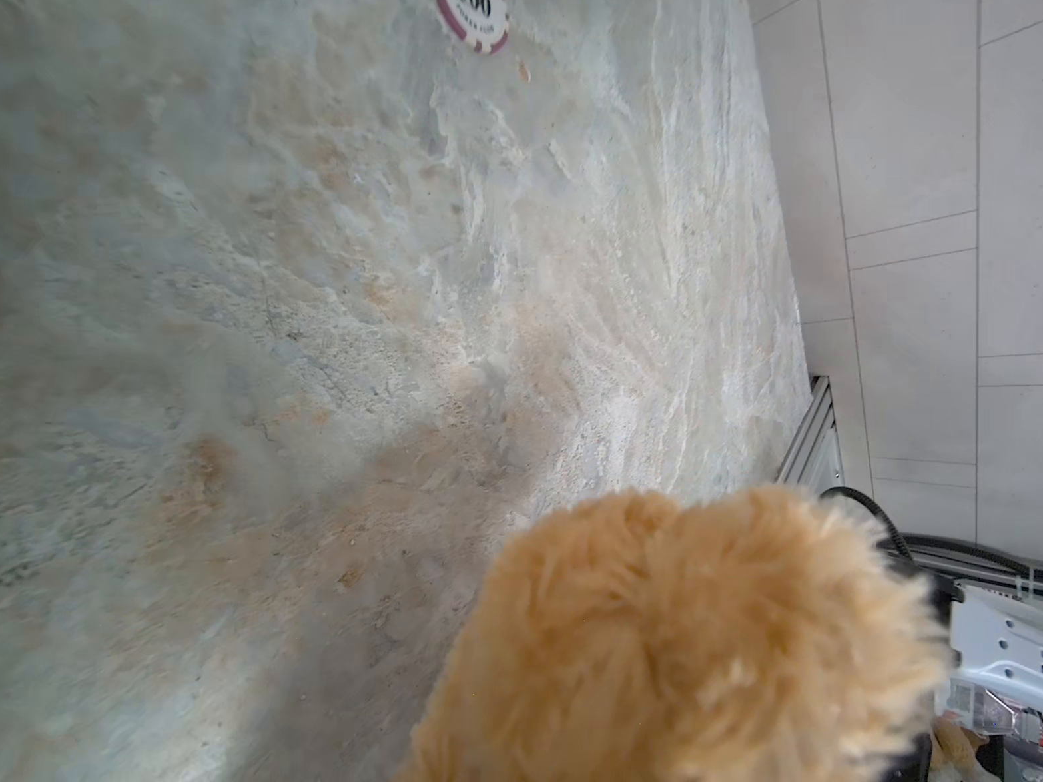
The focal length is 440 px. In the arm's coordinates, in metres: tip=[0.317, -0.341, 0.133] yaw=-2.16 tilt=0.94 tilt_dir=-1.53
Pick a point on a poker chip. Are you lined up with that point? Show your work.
Poker chip: at (475, 14)
Where the gripper would land if it went straight down: (351, 555)
Gap right in the image: about 0.047 m
Gap up in the image: about 0.226 m
Image right, in the arm's axes = (cos(yaw), sin(yaw)) = (cos(-2.16), sin(-2.16)) = (-0.556, -0.831)
Image up, in the arm's axes = (-sin(yaw), cos(yaw)) = (0.831, -0.556)
Move = gap right * image right + gap up * image up = 0.047 * (-0.556, -0.831) + 0.226 * (0.831, -0.556) = (0.162, -0.165) m
New position = tip + move = (0.317, -0.341) + (0.162, -0.165) = (0.479, -0.506) m
Distance to move = sqrt(0.162^2 + (-0.165)^2) = 0.231 m
Lined up (within 0.02 m)? 0.231 >= 0.02, so no
